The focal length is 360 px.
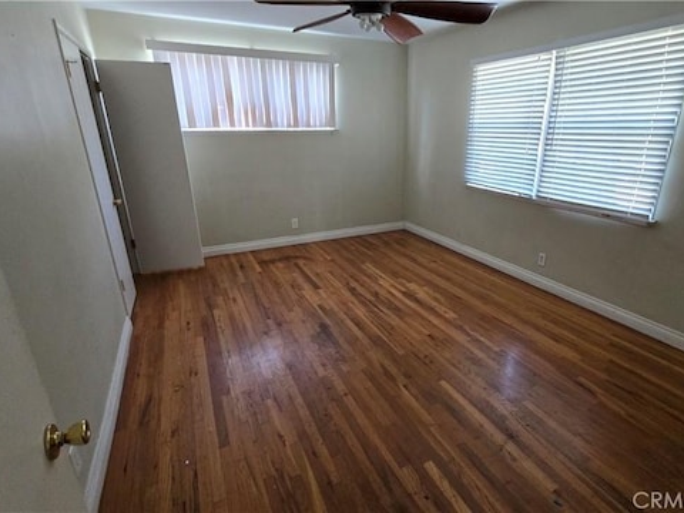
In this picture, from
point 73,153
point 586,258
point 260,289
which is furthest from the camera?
point 260,289

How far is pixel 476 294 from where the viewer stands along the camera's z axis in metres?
3.13

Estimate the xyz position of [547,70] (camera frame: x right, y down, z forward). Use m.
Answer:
(1.69, -1.52, 2.82)

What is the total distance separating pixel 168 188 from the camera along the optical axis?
12.0 feet

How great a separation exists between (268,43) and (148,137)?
1579 mm

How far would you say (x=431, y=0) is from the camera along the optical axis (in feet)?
6.26

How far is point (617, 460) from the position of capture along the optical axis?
151 cm

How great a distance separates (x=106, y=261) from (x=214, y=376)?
1008 millimetres

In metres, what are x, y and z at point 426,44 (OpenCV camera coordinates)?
(1.01, -2.47, 4.17)

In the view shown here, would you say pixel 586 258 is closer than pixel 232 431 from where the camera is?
No

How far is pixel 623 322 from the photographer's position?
2.54 meters

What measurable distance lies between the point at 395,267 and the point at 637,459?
101 inches

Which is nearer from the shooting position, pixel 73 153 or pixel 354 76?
pixel 73 153

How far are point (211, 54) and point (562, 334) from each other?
4030 millimetres

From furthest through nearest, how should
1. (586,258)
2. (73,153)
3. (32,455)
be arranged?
(586,258) → (73,153) → (32,455)

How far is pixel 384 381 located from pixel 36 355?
1.55m

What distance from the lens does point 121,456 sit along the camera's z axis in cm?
174

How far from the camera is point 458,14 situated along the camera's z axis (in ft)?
6.75

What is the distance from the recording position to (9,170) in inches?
51.1

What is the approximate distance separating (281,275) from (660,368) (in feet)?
10.1

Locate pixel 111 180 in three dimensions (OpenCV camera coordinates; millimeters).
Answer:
(-2017, -676, 3420)

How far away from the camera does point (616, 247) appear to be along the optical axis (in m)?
2.53
